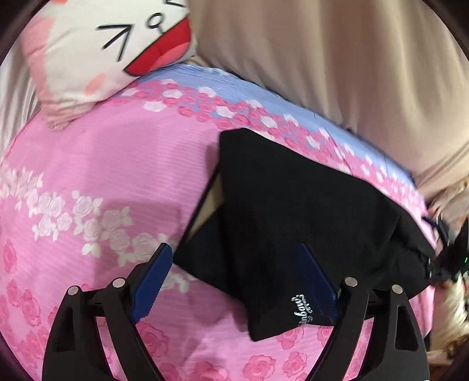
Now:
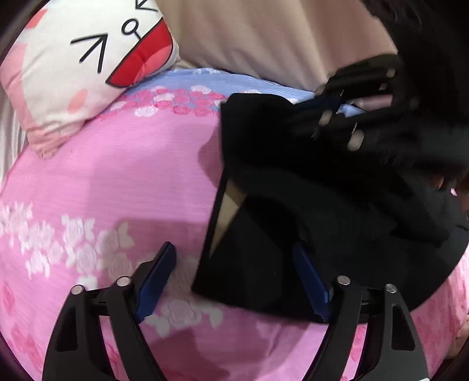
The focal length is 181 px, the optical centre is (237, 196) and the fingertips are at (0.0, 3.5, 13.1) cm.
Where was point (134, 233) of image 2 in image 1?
[133, 215]
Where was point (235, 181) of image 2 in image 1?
[222, 184]
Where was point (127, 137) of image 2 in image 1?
[134, 128]
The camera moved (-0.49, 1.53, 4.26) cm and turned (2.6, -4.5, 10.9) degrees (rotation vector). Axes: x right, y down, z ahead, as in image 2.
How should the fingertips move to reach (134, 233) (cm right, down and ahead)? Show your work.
Match in image 1: (133, 215)
Lens distortion: noticeable, but triangulation still works here
Corrected for the turn = (133, 215) rotated by (-2.6, 4.5, -10.9) degrees = (156, 240)
Shift in x = 156 − 134 = 22 px
Pixels from centre = 156 − 237 = -81 px
Depth = (focal length × move right − pixels from centre × move ahead) ÷ shift = (181 × (-0.49) − (-81) × 4.26) ÷ 22 = (-88.69 − (-345.06)) ÷ 22 = 256.37 ÷ 22 = 11.7 cm
Right of the camera ≈ -7.7 cm
Down from the camera ≈ 2.7 cm
Offset = (right, down, depth) − fingertips = (-7.7, 2.7, 11.7) − (0.0, 3.5, 13.1) = (-7.7, -0.8, -1.4) cm
Between the fingers? no
